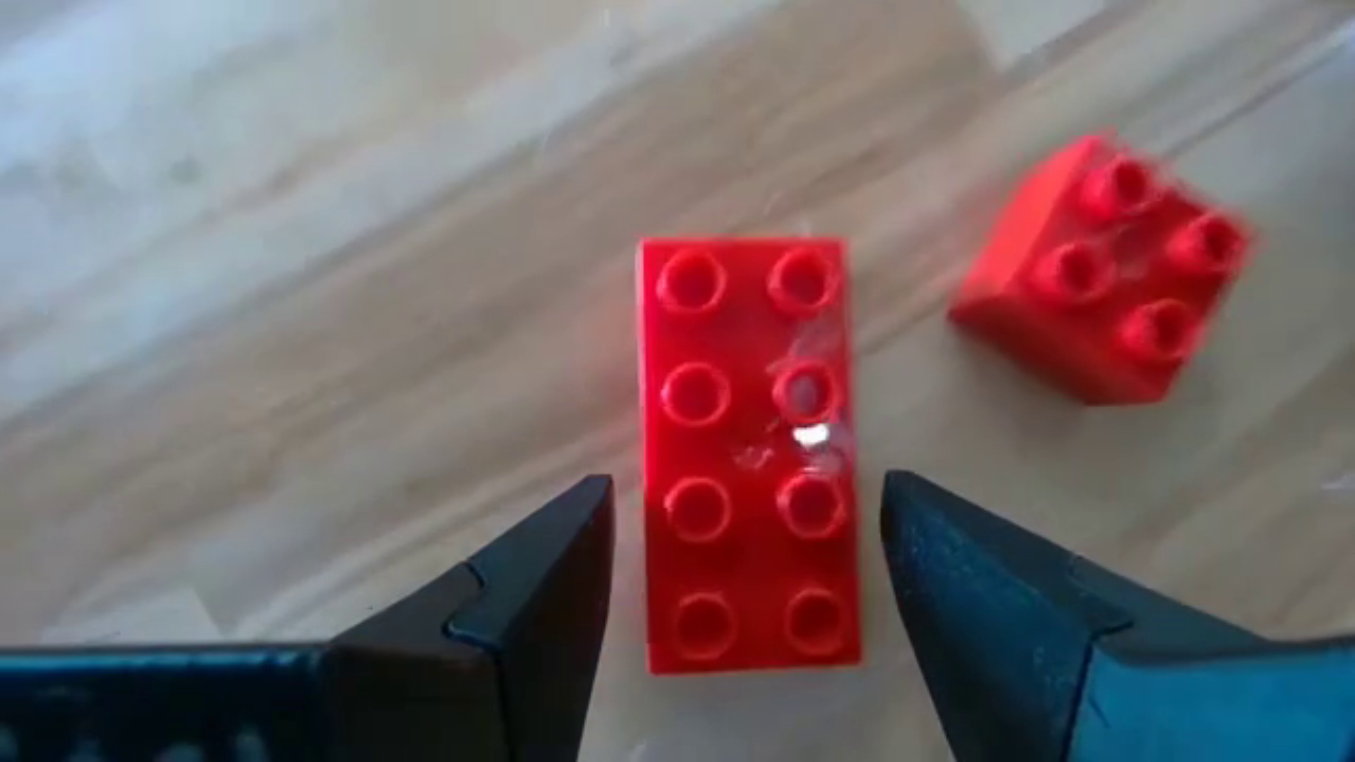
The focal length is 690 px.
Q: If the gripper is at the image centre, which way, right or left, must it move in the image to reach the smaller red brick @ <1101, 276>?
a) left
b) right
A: b) right
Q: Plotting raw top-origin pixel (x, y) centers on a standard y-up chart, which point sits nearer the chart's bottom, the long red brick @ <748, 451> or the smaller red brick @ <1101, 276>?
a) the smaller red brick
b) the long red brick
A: a) the smaller red brick
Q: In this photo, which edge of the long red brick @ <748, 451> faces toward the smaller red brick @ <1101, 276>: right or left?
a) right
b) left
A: a) right
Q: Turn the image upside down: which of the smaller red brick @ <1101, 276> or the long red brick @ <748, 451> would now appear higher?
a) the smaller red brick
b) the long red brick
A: b) the long red brick
